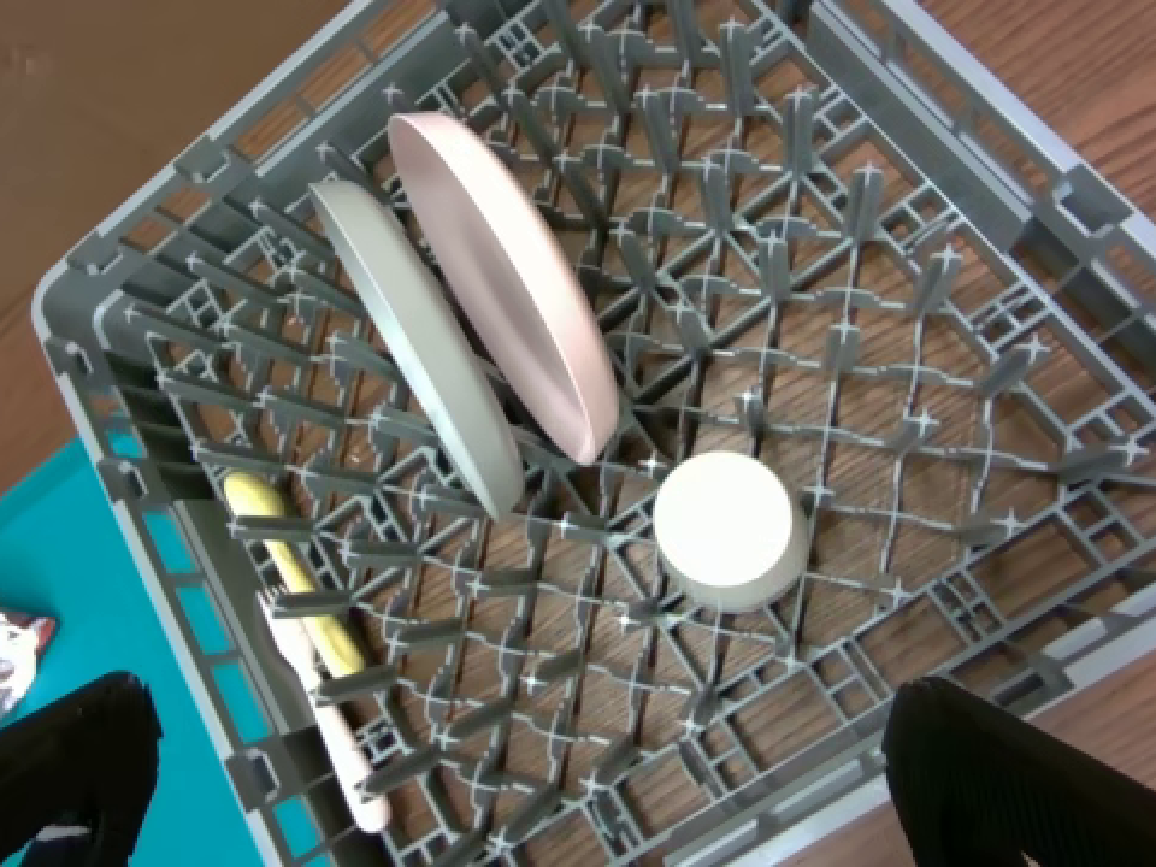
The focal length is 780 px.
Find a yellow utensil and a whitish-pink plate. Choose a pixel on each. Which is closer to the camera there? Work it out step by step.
Yellow utensil: at (251, 494), depth ≈ 49.6 cm
Whitish-pink plate: at (504, 263), depth ≈ 29.2 cm
Depths: 29.2 < 49.6
Answer: whitish-pink plate
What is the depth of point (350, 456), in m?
0.52
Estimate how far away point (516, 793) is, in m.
0.44
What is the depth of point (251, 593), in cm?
48.8
